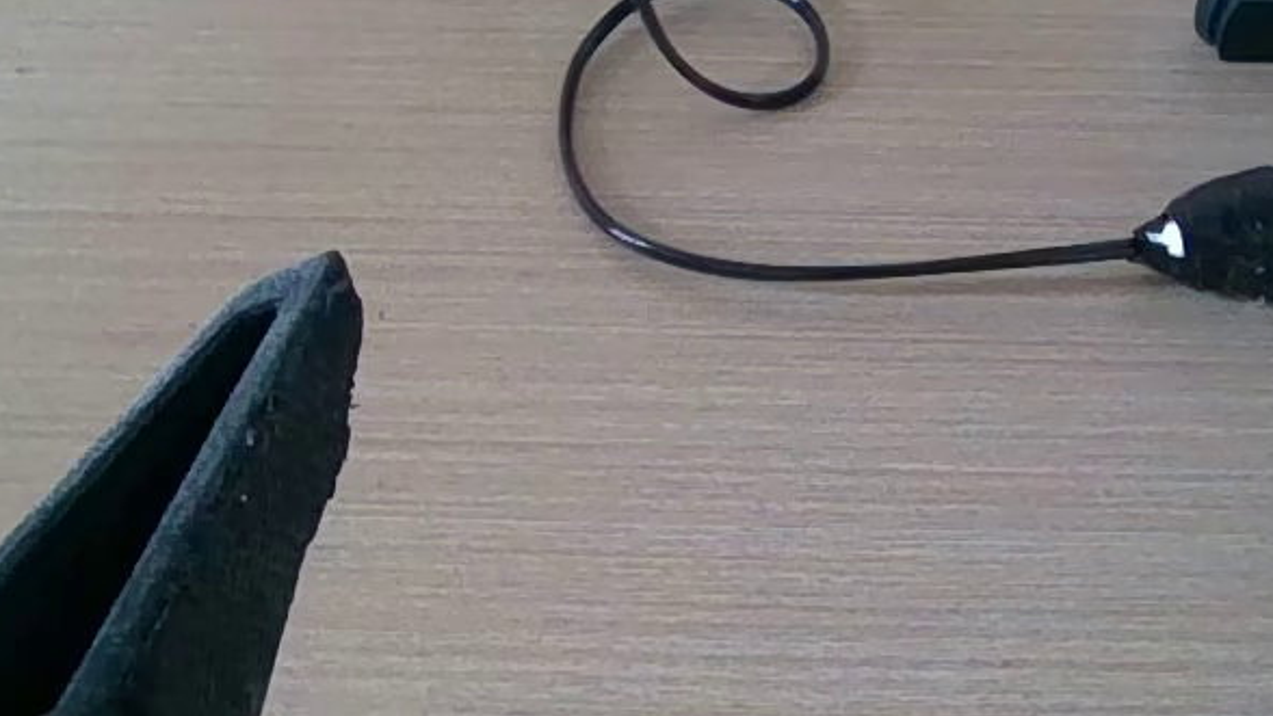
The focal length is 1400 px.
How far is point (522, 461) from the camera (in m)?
0.292
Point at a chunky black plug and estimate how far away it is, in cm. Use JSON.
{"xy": [1243, 236], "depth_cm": 31.3}
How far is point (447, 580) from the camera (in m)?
0.273
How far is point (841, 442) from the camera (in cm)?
29.5
